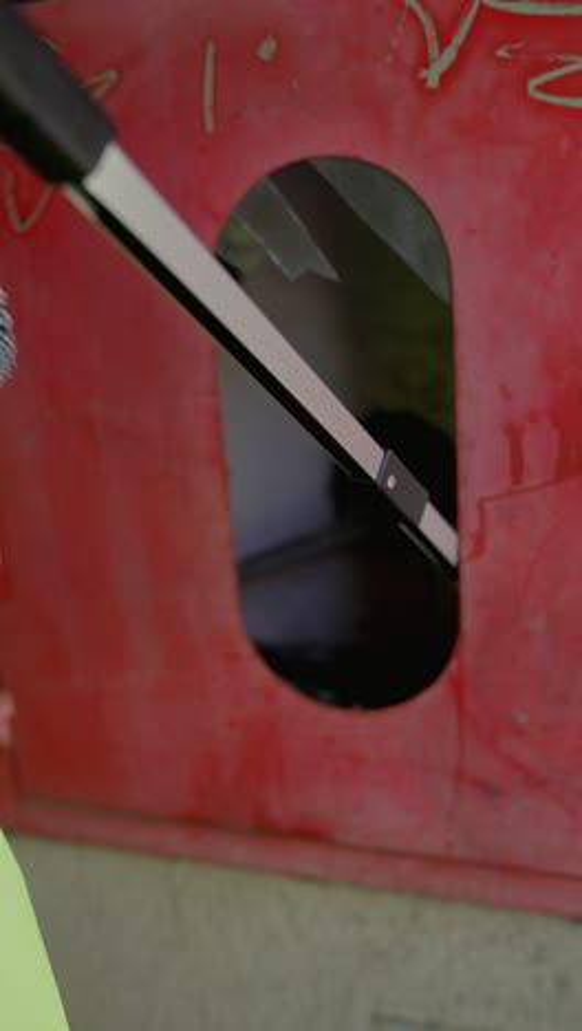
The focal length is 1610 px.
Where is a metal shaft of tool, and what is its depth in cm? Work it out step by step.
Location: (245, 333)
Opposite edges: (95, 170), (457, 558)
Size in the image = √((457 - 95)² + (558 - 170)²) = 531 px
Physical size ≈ 26.0 cm
Depth = focal length × physical size / size in the image = 1610 × 26.0 / 531 = 78.8 cm
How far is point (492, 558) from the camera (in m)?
1.07
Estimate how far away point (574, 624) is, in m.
1.07
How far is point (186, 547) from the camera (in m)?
1.16
